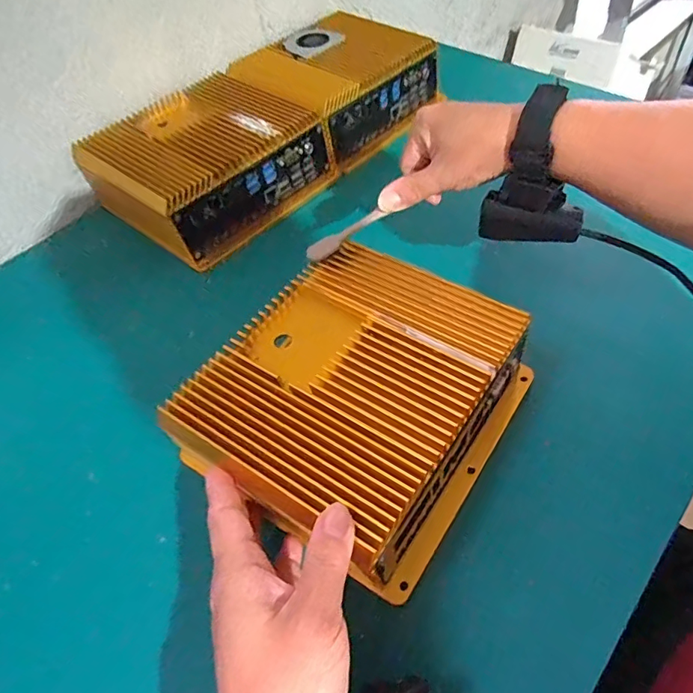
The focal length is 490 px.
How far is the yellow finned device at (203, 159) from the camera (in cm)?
48.4
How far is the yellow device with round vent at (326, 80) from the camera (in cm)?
56.5
